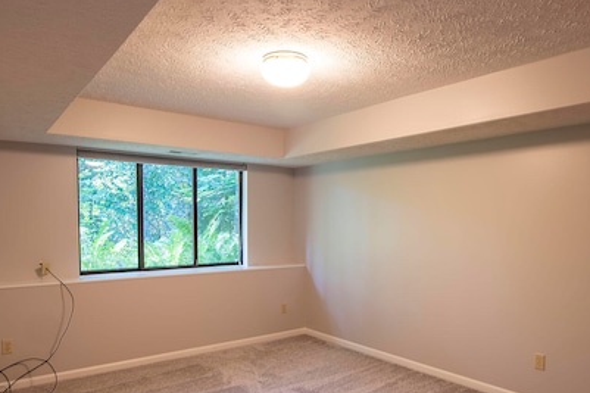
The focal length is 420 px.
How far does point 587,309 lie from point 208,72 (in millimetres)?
2952

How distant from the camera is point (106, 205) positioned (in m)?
4.21

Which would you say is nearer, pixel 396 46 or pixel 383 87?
pixel 396 46

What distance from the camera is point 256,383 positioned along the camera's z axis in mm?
3466

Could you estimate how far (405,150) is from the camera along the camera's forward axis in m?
4.02

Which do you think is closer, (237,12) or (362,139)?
(237,12)

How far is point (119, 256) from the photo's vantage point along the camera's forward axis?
4259 mm

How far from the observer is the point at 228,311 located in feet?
14.8

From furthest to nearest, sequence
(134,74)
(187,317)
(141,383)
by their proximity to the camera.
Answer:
1. (187,317)
2. (141,383)
3. (134,74)

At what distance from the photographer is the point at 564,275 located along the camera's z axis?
290 centimetres

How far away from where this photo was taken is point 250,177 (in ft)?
16.4

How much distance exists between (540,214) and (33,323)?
4107 millimetres

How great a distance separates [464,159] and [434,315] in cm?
138

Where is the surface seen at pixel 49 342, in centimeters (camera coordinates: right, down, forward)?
(-209, 125, 355)

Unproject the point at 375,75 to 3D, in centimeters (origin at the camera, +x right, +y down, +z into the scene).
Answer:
(52, -76, 280)

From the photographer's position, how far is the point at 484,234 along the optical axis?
11.1 ft

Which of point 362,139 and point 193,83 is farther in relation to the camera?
point 362,139

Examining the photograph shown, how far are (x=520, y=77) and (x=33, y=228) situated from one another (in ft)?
12.8

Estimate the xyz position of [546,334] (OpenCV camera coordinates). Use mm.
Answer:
(1825, 1008, 2955)

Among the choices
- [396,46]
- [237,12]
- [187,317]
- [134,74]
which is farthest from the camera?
[187,317]

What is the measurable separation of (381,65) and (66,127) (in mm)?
2352

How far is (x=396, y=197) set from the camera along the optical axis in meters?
4.08

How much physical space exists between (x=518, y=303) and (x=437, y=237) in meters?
0.85
